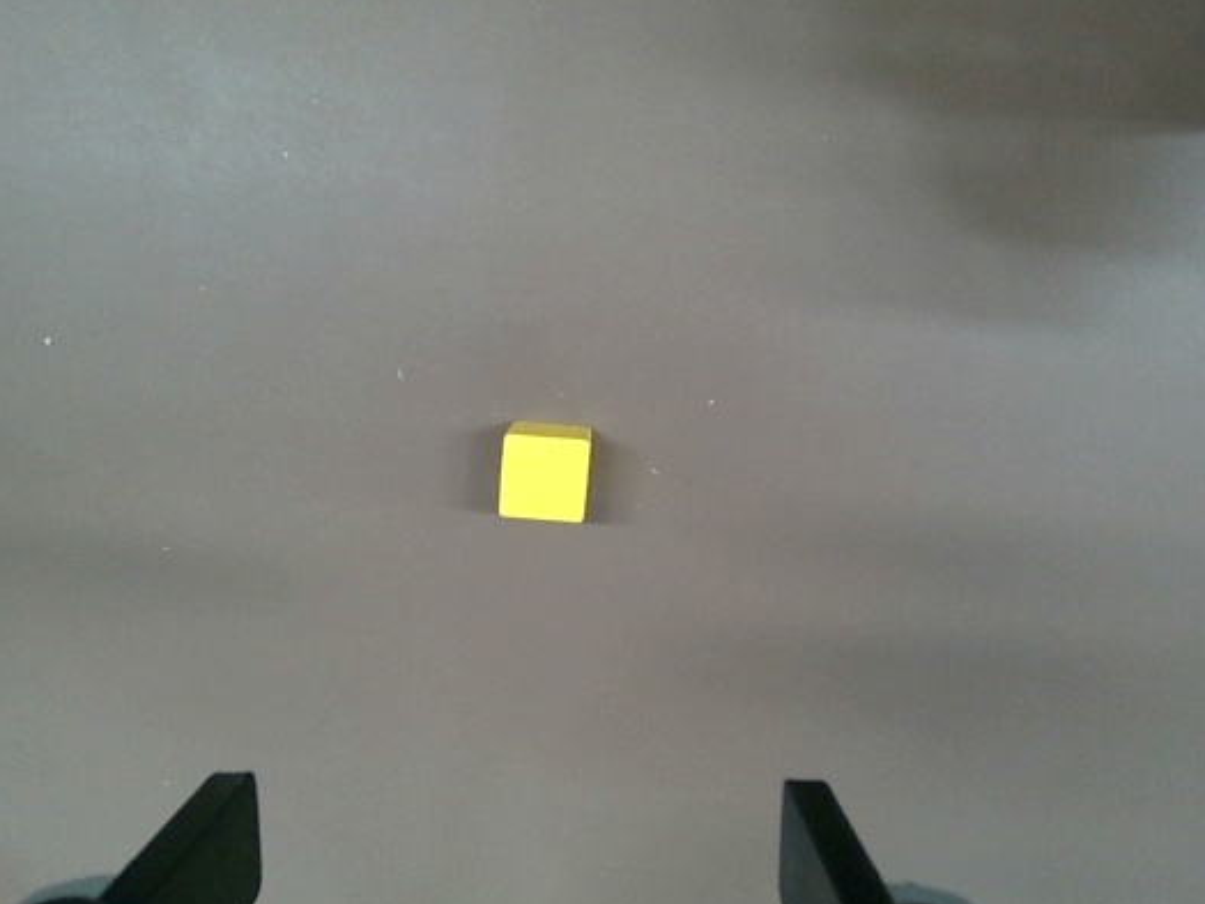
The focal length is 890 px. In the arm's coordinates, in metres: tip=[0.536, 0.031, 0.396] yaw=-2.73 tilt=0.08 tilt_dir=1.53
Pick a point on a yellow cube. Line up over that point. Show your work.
Yellow cube: at (543, 456)
Going straight down, the gripper lands at: (583, 467)
Error right in the image ≈ -0.022 m
Error up in the image ≈ 0.006 m
Image right, in the arm's axes = (cos(yaw), sin(yaw)) = (cos(-2.73), sin(-2.73)) = (-0.916, -0.400)
Image up, in the arm's axes = (-sin(yaw), cos(yaw)) = (0.400, -0.916)
Move = error right · image right + error up · image up = -0.022 · (-0.916, -0.400) + 0.006 · (0.400, -0.916) = (0.023, 0.003) m
Goal = tip + move = (0.536, 0.031) + (0.023, 0.003) = (0.559, 0.034) m
Distance to move = √(0.023² + 0.003²) = 0.023 m
Lined up before the move (within 0.02 m)? 0.023 ≥ 0.02, so no
